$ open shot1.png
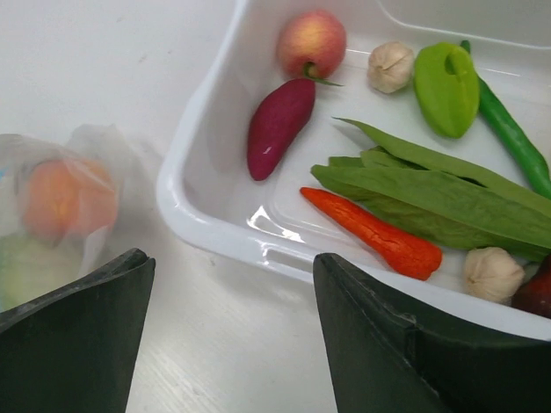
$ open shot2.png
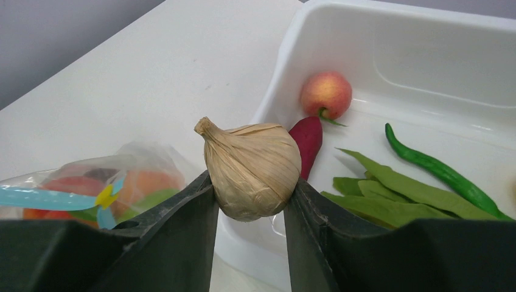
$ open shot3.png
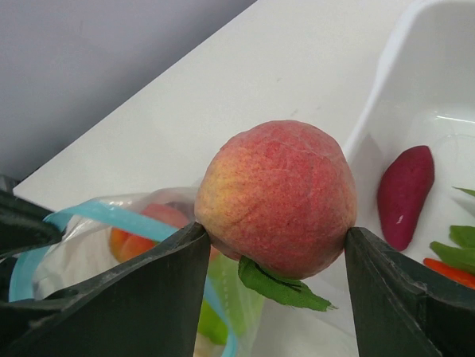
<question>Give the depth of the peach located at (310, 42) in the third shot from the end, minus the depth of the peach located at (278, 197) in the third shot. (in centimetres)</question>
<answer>25.0</answer>
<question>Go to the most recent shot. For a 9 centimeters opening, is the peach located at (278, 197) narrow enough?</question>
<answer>yep</answer>
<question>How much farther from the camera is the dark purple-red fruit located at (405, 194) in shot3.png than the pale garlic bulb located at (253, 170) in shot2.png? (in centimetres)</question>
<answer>24.0</answer>
